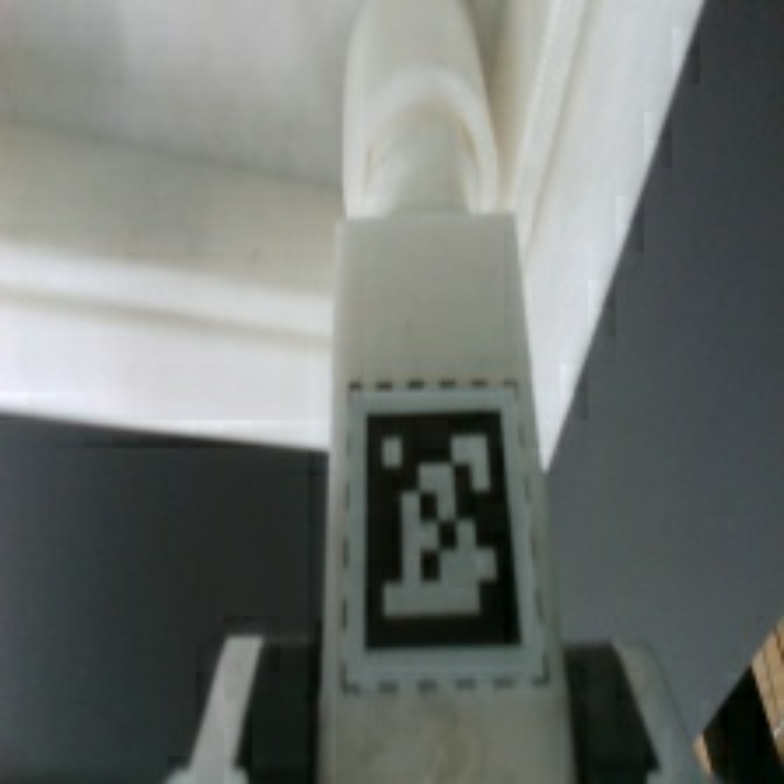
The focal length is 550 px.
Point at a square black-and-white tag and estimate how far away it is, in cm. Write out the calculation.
Position in the image: (442, 582)
Opposite edges: (351, 539), (526, 539)
Size in the image = 526 - 351 = 175 px
Physical size ≈ 2.2 cm
Distance from the camera = focal length * physical size / size in the image = 550 * 2.2 / 175 = 6.9 cm
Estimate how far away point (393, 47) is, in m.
0.100
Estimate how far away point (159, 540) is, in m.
0.213
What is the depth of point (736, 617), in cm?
26.4
